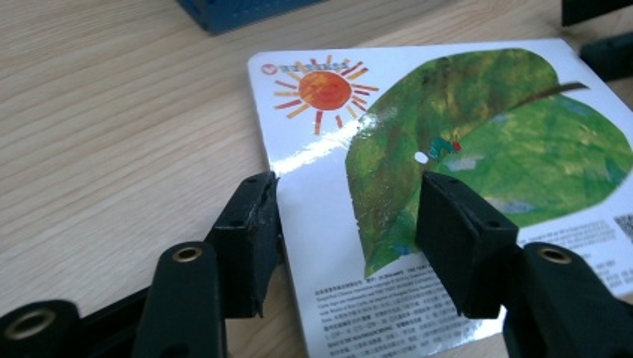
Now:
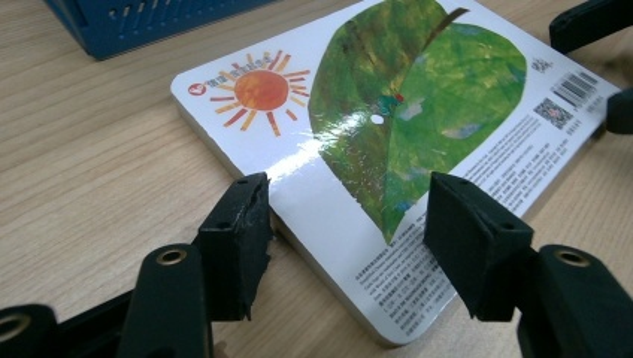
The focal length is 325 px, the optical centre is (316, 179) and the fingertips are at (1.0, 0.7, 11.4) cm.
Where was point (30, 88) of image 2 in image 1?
[151, 61]
